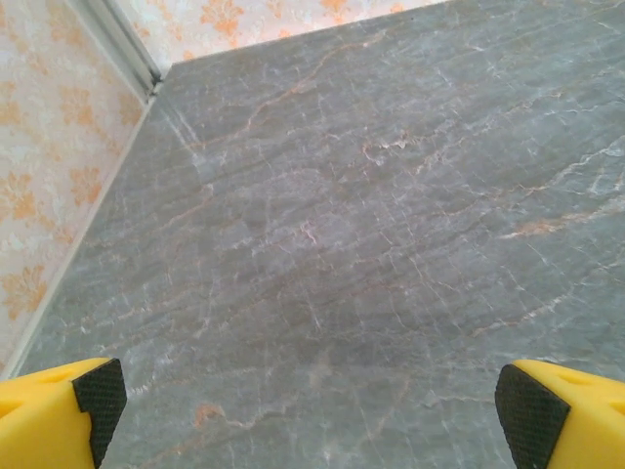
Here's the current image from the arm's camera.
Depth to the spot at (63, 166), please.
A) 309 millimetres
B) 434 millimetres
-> B
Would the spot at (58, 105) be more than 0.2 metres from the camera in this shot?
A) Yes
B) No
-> A
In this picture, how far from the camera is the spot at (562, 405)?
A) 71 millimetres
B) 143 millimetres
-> A
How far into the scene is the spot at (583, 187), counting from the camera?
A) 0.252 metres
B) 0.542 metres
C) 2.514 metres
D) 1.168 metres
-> A
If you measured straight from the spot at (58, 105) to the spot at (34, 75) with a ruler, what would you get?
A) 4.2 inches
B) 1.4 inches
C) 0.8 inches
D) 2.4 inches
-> B
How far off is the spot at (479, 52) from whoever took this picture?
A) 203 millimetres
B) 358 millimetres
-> B
